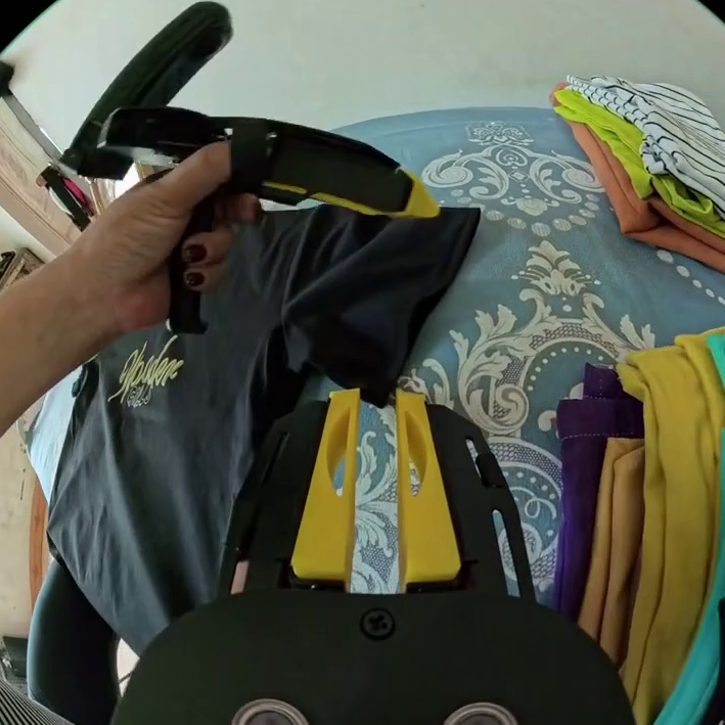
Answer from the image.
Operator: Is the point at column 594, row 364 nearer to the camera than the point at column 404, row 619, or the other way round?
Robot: The point at column 404, row 619
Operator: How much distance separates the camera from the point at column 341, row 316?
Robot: 34.1 cm
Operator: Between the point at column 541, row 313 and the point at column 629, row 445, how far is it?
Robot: 16.1 cm
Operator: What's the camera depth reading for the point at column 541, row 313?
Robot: 26.6 cm
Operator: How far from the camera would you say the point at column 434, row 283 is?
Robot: 33.0 cm
